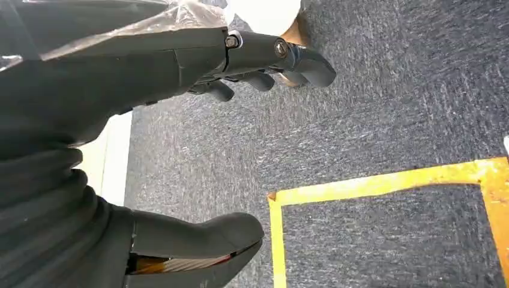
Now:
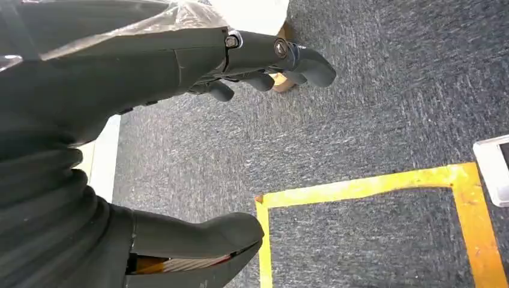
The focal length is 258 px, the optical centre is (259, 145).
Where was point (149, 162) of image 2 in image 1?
[160, 160]
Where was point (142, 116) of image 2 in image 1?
[153, 114]
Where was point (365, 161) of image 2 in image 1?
[383, 157]
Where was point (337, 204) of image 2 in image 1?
[353, 201]
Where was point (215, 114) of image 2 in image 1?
[226, 111]
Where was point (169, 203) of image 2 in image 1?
[181, 200]
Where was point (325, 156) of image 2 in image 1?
[341, 152]
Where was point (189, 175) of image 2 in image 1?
[200, 172]
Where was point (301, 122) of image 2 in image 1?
[315, 117]
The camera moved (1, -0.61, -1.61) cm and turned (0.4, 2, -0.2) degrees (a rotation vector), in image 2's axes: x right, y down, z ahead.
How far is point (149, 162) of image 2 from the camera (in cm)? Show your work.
Same point in image 1: (160, 160)
Lens distortion: small
With the camera's turn undone = (160, 160) rotated by (-0.4, -2, 0.2) degrees = (149, 162)
Disparity in x = 149 - 149 = 0 px, too small to triangulate
Estimated depth: about 110.4 cm
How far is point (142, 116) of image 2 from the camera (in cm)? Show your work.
Same point in image 1: (153, 114)
Lens distortion: small
With the camera's turn undone = (153, 114) rotated by (-0.4, -2, 0.2) degrees = (143, 115)
Disparity in x = 143 - 142 = 1 px, too small to triangulate
Estimated depth: about 121.3 cm
